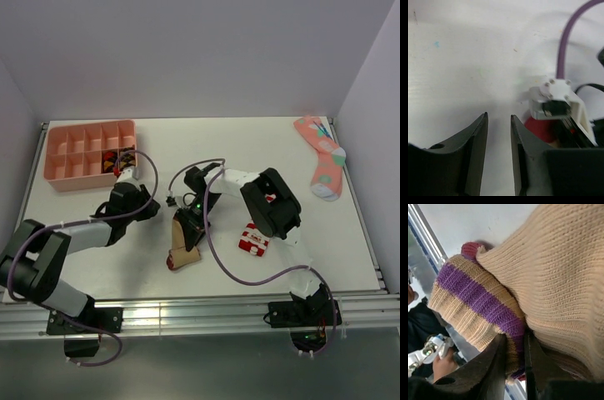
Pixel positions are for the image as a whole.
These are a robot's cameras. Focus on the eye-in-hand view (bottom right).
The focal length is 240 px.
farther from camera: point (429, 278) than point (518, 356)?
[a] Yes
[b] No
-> a
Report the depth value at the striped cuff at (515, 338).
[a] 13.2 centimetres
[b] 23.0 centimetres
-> a
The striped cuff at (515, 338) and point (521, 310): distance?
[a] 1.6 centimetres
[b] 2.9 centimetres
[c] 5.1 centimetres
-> a
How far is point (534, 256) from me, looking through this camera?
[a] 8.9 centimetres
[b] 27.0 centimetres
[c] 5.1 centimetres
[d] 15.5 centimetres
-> a
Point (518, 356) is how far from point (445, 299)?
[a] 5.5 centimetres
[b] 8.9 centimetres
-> a
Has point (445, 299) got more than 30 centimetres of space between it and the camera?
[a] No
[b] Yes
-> a
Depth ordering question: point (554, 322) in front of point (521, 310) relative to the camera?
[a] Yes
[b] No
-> a
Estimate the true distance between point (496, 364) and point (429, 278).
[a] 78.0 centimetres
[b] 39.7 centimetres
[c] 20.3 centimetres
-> b
